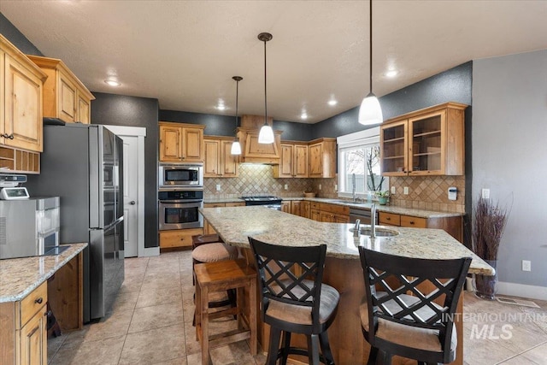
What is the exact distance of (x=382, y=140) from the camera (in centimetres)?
413

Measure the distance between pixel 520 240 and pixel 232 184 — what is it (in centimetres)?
480

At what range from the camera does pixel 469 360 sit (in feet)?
6.29

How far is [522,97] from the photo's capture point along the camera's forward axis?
292cm

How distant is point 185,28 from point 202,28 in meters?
0.16

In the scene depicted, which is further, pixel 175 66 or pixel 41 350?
pixel 175 66

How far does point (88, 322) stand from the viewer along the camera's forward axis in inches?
94.7

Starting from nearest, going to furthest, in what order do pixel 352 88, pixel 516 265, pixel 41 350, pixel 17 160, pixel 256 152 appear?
pixel 41 350
pixel 17 160
pixel 516 265
pixel 352 88
pixel 256 152

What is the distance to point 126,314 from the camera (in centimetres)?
260

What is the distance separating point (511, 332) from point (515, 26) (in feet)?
9.13

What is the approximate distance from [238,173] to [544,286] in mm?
4884

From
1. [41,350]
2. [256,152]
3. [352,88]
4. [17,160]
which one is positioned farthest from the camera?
[256,152]

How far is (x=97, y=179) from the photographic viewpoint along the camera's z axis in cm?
231

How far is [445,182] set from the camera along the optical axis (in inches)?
135

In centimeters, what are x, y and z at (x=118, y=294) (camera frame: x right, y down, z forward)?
(-181, 131, 303)

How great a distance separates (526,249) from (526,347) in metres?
1.33

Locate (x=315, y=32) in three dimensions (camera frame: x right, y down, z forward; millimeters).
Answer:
(412, -1455, 2523)

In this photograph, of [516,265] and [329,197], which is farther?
[329,197]

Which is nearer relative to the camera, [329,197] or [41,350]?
[41,350]

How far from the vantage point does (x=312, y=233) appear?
1988mm

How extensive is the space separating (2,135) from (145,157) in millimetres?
2805

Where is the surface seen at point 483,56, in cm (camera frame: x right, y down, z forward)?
(242, -145, 299)

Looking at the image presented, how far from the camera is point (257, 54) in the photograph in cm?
295
